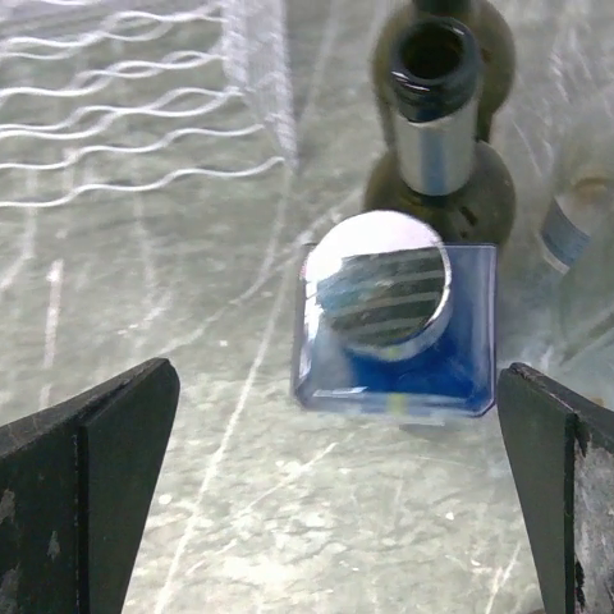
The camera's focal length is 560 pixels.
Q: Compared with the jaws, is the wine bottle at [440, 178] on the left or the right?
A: right
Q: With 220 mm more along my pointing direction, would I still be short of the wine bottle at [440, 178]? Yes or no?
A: no
